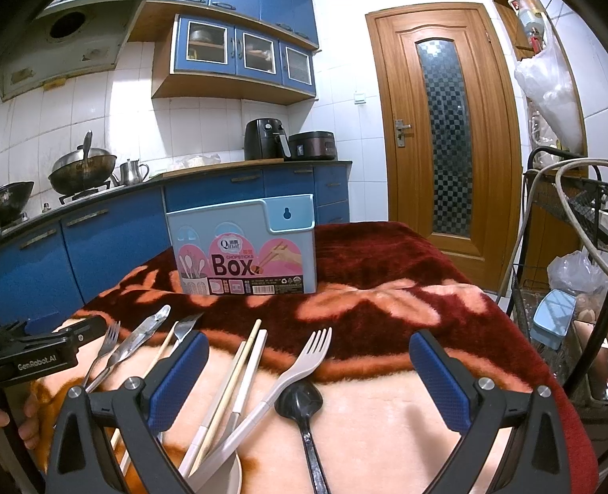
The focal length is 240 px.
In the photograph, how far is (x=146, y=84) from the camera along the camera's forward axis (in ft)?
2.988

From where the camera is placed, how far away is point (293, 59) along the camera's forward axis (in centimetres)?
131.5

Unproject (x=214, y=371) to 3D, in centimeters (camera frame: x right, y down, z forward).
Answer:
(-7.0, 9.5, 16.1)

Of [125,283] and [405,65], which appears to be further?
[405,65]

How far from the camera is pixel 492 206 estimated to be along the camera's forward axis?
1077 millimetres

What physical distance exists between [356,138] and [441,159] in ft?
1.906

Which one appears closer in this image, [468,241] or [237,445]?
[237,445]

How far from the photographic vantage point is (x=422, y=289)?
0.817 ft

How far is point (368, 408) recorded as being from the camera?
120 mm

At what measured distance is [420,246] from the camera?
0.363 m

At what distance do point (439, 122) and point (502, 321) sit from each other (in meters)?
1.408

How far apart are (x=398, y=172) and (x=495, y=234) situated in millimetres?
717

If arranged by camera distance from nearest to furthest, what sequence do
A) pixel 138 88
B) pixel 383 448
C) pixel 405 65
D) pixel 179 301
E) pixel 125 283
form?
pixel 383 448 → pixel 179 301 → pixel 125 283 → pixel 138 88 → pixel 405 65

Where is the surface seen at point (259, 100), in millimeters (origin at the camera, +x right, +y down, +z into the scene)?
(-320, -1058, 1512)

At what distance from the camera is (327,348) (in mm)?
163

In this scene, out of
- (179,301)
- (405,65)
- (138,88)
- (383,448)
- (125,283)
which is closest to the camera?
(383,448)

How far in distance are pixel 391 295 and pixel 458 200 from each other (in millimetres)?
1321

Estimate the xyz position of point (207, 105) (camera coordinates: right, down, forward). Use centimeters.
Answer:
(-59.6, -88.8, 124.5)

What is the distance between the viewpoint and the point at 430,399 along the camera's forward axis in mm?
115

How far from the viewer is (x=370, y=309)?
22.6cm

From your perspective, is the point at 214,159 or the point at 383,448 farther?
the point at 214,159

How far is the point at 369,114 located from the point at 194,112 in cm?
109.3

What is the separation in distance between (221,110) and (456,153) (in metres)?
1.456
